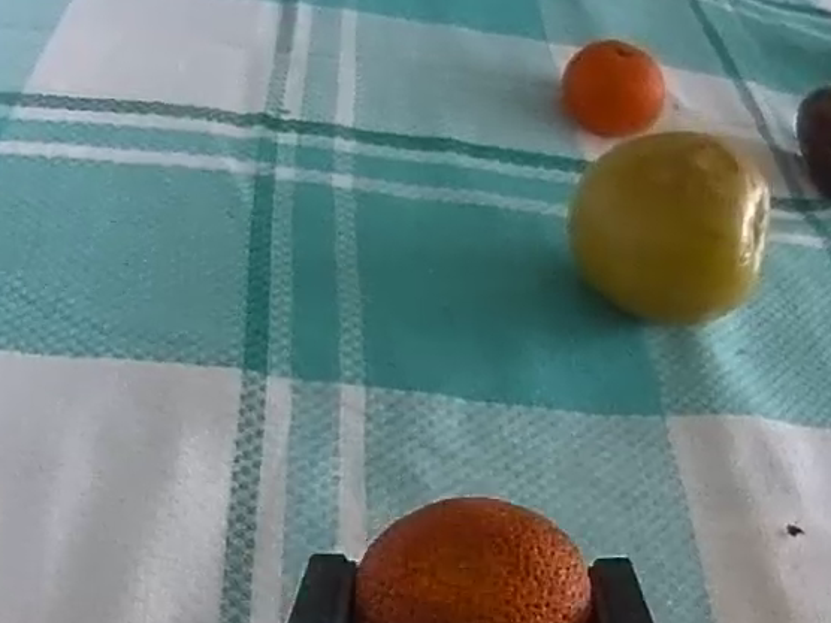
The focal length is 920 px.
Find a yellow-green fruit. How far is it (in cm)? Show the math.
Location: (670, 211)
Opposite edges: (569, 215), (764, 237)
Apparent size = √((764 - 569)² + (237 - 215)²) = 196 px
Actual size ≈ 4.8 cm
Depth = focal length · actual size / apparent size = 920 · 4.8 / 196 = 22.5 cm
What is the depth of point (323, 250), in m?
0.232
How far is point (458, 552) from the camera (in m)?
0.108
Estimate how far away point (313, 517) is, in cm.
18.1
